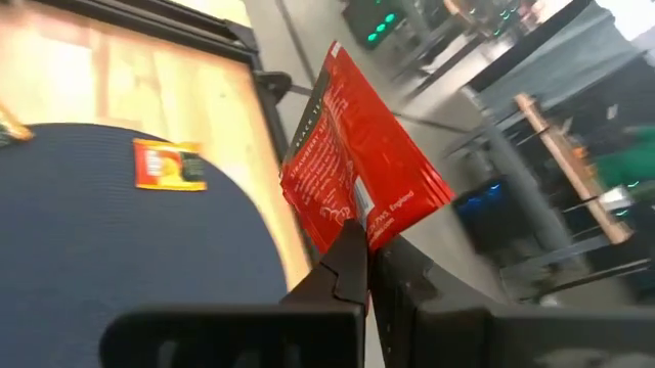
Prompt: Point (392, 66) farther than point (301, 76) by? Answer in a sentence.
Response: Relative to the camera, point (392, 66) is deeper than point (301, 76) by 92.6 cm.

Prompt: From the camera, how far is point (295, 261)? Answer in a sentence.
Response: In this image, the depth of point (295, 261) is roughly 45.4 cm.

Prompt: Quick one: depth of point (54, 156)? Answer in a sentence.
Response: Point (54, 156) sits 33.0 cm from the camera.

Prompt: I want to know how far point (302, 23) is from the camera. Answer in a sentence.
Response: Measured from the camera, point (302, 23) is 286.8 cm away.

Prompt: How far does point (362, 290) lie from the point of view of this shot? Answer in a sentence.
Response: The distance between the lens and point (362, 290) is 6.5 cm.

Prompt: Please report the distance between the lens and point (227, 223). Answer in a sentence.
Response: Point (227, 223) is at a depth of 41.8 cm.

Prompt: How far is point (362, 290) away from point (54, 156)? Answer in a sentence.
Response: The real-world distance between point (362, 290) and point (54, 156) is approximately 38.9 cm.

